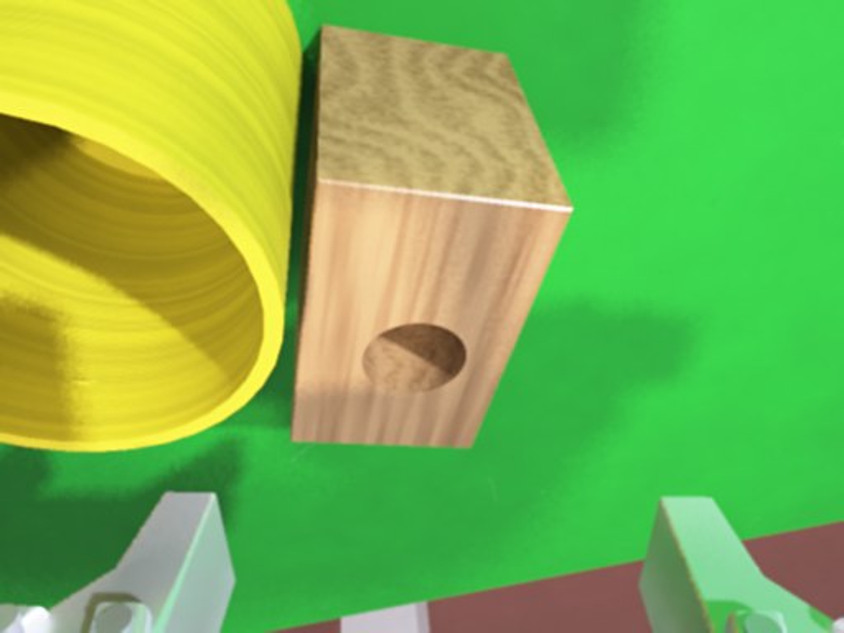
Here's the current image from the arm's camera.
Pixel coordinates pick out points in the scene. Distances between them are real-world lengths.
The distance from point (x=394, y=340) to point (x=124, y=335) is 2.7 inches.
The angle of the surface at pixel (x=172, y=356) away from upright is 0°.
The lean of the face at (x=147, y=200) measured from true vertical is 0°.
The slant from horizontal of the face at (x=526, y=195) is 89°.
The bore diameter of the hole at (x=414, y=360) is 1.0 inches.
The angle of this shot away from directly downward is 45°.
